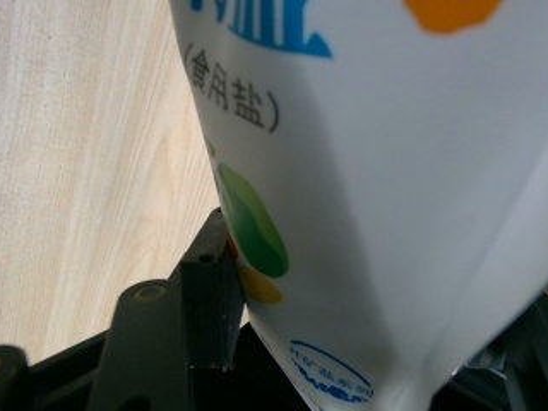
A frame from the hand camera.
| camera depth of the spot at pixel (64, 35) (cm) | 15.8 |
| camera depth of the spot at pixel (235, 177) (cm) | 6.8 |
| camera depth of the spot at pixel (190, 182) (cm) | 27.8 |
